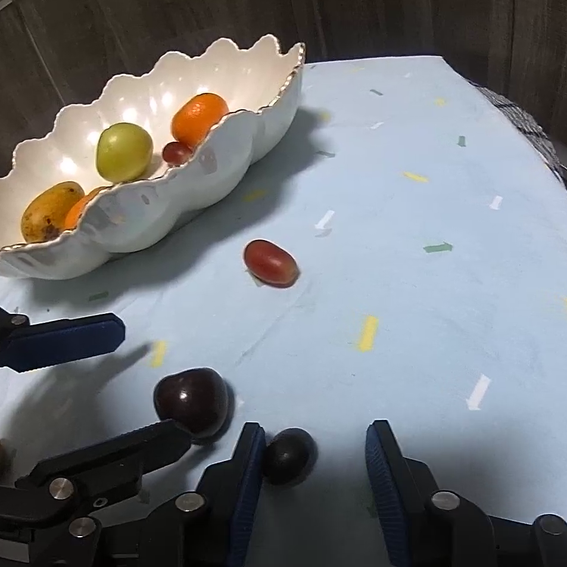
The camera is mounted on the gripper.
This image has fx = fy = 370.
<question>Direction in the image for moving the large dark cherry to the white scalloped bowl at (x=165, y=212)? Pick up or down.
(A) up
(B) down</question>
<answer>A</answer>
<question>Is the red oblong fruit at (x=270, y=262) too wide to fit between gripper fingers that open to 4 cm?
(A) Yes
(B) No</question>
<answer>B</answer>
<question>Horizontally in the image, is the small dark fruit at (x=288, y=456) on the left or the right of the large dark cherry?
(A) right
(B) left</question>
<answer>A</answer>
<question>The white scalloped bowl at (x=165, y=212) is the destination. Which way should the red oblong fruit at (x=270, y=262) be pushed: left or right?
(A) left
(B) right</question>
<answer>A</answer>
